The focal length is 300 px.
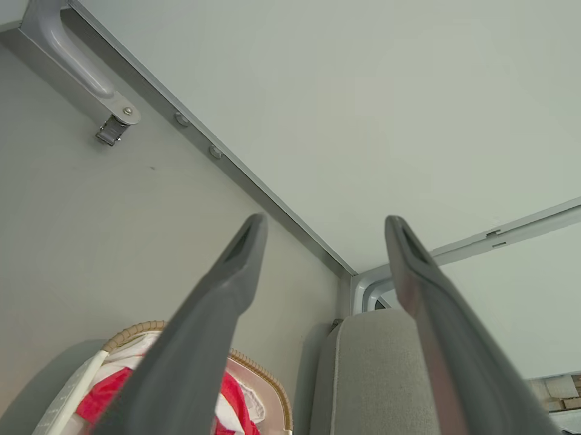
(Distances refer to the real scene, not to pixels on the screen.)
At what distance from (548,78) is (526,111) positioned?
6.5 centimetres

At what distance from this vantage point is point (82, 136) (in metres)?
0.604

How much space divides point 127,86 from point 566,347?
1.673 m

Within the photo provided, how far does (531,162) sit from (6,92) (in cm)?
102.8

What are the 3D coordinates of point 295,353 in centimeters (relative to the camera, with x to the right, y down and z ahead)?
(1.3, 34.8, 74.4)

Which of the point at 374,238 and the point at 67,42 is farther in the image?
the point at 374,238

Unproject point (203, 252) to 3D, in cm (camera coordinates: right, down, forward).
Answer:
(-19.5, 8.1, 68.8)

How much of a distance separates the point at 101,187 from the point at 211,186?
0.855 ft

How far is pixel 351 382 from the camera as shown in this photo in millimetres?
591

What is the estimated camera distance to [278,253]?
33.98 inches

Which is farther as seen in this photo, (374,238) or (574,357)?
(574,357)

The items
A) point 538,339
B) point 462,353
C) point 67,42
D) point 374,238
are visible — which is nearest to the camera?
point 462,353

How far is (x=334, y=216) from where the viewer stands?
827 millimetres

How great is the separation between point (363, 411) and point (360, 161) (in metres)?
0.535

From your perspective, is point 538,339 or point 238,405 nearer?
point 238,405

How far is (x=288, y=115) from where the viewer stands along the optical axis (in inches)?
26.44

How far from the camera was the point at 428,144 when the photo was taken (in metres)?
0.636

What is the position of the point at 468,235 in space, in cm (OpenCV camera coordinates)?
(48.5, 4.8, 76.6)

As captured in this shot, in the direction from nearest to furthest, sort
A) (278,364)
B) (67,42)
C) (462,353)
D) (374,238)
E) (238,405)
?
(462,353)
(238,405)
(67,42)
(278,364)
(374,238)

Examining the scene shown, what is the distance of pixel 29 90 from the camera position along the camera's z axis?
0.567m

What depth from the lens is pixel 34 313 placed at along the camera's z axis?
1.413 feet

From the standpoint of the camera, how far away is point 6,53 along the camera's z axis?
0.564 meters

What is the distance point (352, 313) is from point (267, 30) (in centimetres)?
76.7
